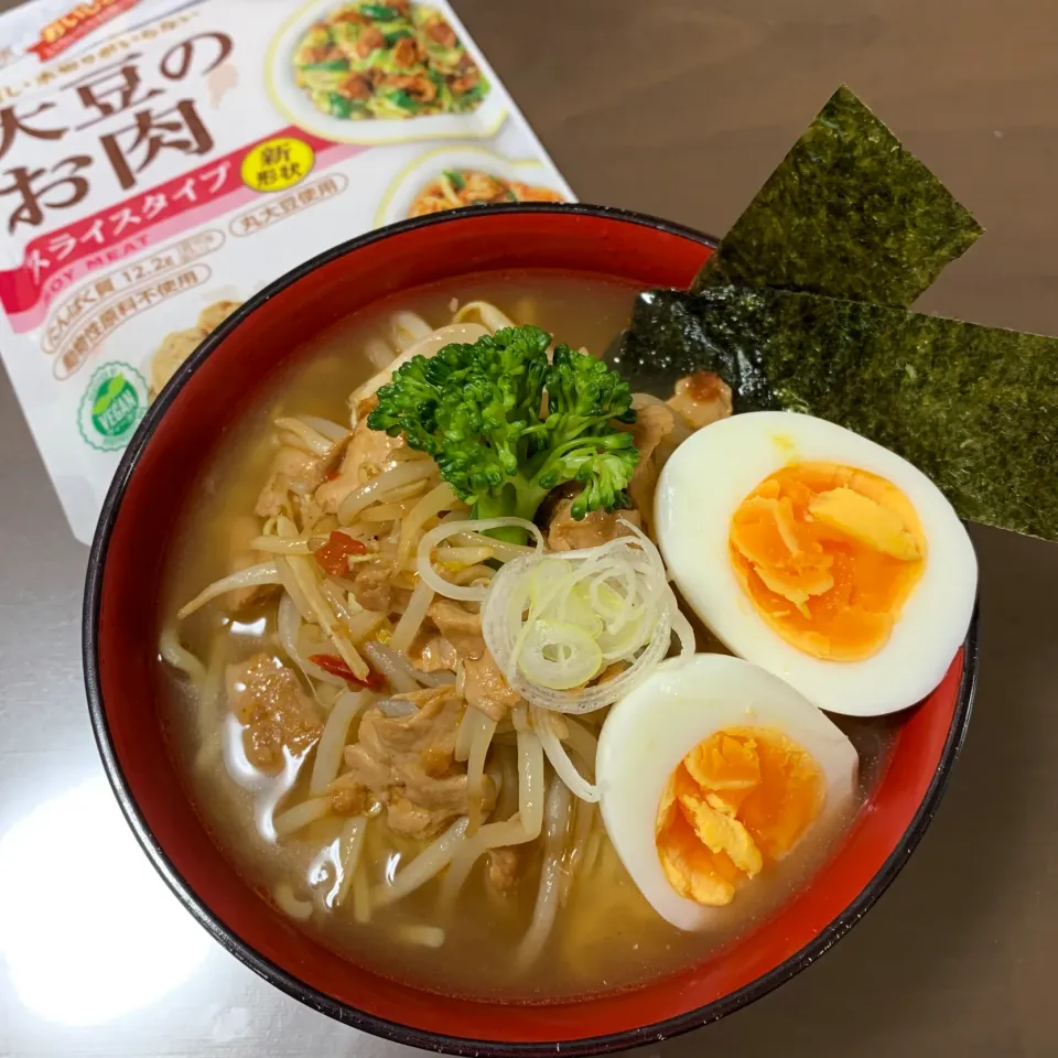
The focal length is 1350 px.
Not the length, the width: how wide is the broccoli floret at (513, 425)?

4.1 centimeters

The red chili flake at (346, 671) length?

1.4 centimeters

Determine the physical width of the boiled egg half at (818, 558).

4.1 centimeters

